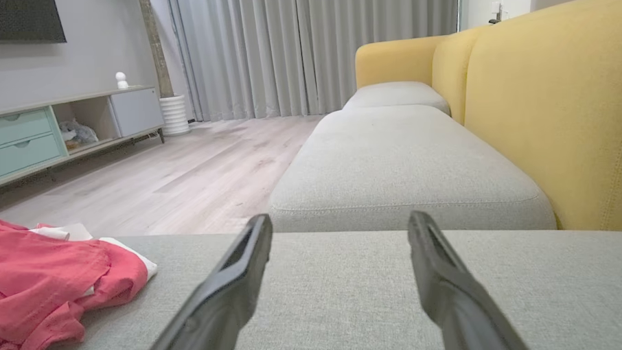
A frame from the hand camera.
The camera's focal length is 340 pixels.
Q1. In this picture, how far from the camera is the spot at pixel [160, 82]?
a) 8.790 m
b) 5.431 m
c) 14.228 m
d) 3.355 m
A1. d) 3.355 m

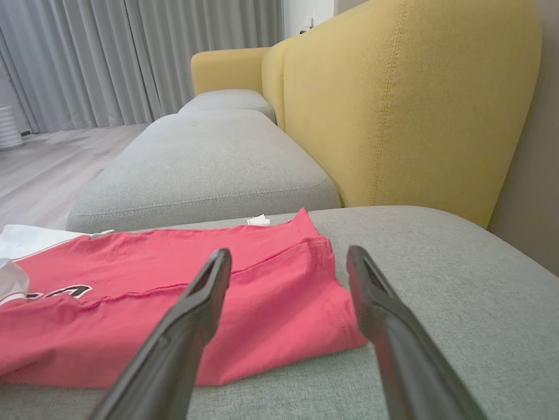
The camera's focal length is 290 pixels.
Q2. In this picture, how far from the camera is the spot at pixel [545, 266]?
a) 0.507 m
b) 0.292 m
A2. a) 0.507 m

